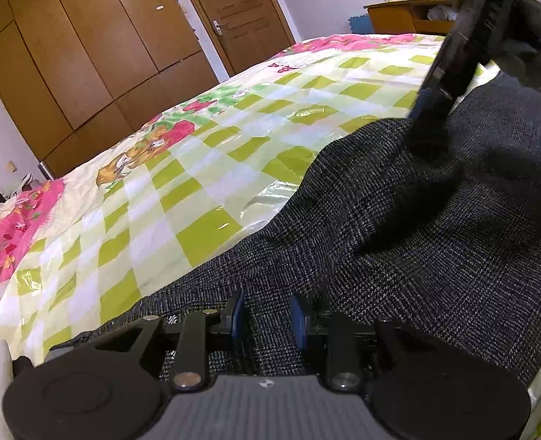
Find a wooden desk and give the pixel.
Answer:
(409,17)

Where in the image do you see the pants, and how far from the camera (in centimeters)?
(426, 234), 15.3 centimeters

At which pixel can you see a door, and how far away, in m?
[242,24], 2.312 m

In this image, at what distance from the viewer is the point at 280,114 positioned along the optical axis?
16.33 inches

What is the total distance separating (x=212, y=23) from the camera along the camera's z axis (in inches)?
86.31

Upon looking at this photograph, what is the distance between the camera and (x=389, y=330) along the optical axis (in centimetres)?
8.1

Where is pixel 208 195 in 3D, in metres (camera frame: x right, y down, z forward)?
(-0.068, -0.027, 0.292)

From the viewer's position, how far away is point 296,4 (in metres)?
2.23

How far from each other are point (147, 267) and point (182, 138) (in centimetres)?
36.9

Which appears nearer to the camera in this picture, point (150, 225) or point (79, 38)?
point (150, 225)

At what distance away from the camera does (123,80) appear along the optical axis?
5.608ft

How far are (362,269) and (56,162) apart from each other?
2.48m

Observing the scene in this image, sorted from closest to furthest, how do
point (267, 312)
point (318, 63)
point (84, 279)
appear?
1. point (267, 312)
2. point (84, 279)
3. point (318, 63)

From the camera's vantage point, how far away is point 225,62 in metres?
2.46

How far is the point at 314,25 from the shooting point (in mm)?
2277

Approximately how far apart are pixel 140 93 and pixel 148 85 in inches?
3.55

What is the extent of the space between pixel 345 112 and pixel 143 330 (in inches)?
13.98

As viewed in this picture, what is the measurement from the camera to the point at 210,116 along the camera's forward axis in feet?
1.88

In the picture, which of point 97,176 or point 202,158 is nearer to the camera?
point 202,158

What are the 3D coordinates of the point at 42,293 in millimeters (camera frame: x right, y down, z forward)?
(-361, 110, 302)
